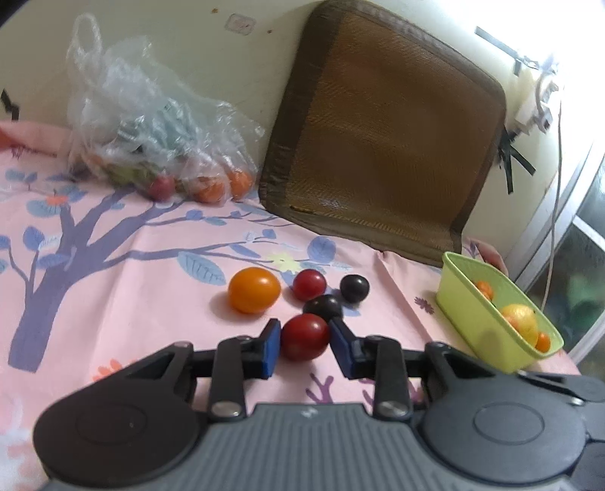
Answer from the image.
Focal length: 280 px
How far is the red tomato near x=304, y=337 from where the picture was taken, in cm? Digits only. Not visible? Then just say N/A. -> 14.6
please estimate depth for the spot at pixel x=314, y=49
(in cm) Digits only. -> 27.8
Tell me if the spot at pixel x=415, y=208 is nearer to the camera than 60 cm. (yes/no) -> Yes.
